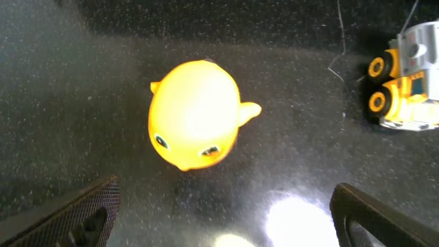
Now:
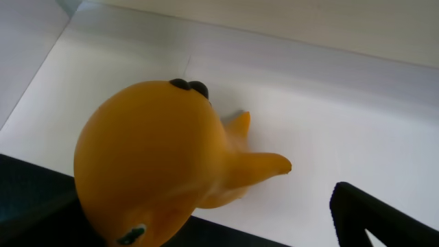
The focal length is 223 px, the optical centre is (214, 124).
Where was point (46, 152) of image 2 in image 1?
out of view
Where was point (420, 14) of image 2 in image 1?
out of view
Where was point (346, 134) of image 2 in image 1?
out of view
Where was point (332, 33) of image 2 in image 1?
out of view
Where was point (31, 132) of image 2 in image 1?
out of view
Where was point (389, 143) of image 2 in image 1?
out of view
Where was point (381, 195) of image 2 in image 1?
out of view
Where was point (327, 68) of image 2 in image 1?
out of view
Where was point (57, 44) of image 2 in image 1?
out of view
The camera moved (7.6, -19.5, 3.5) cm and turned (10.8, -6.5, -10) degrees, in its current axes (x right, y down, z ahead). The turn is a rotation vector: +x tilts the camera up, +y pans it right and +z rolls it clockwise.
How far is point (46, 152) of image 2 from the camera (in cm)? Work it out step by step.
In image 1: out of view, so can't triangulate
Depth ≈ 20.7 cm
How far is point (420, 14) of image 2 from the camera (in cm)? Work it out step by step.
In image 1: out of view, so can't triangulate
Depth ≈ 17.5 cm
